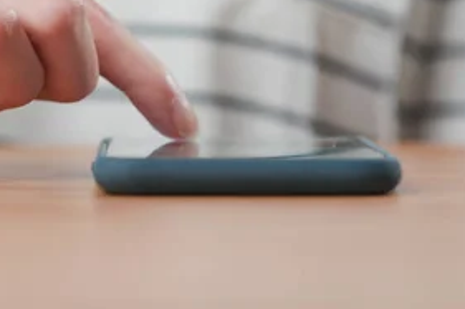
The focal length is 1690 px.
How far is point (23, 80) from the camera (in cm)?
48.3
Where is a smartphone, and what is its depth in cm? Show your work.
Position in the image: (245, 166)
Endpoints: (93, 166), (401, 169)
Size in pixels = √((401 − 93)² + (169 − 166)²) = 308 px
Physical size ≈ 7.7 cm
Distance from the camera = focal length × physical size / size in pixels = 1690 × 7.7 / 308 = 42.2 cm
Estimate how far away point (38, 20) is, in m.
0.48
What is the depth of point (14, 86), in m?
0.48
